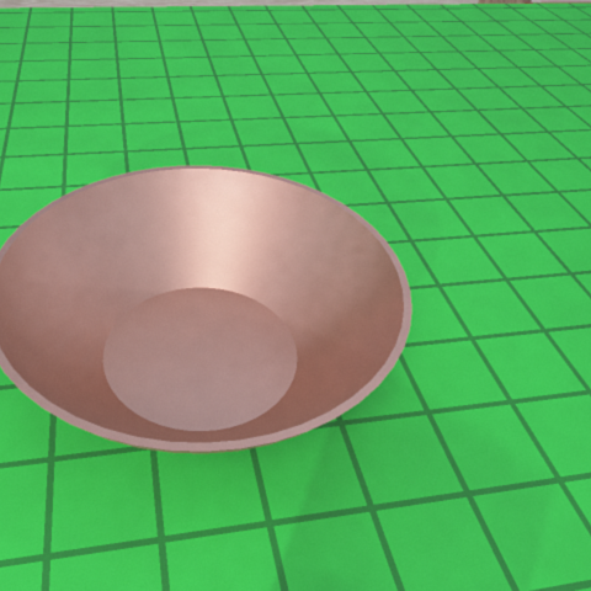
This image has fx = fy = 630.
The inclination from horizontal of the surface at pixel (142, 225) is 50°.
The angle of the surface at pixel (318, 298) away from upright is 42°.
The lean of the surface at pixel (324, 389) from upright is 41°.
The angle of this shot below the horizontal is 42°.
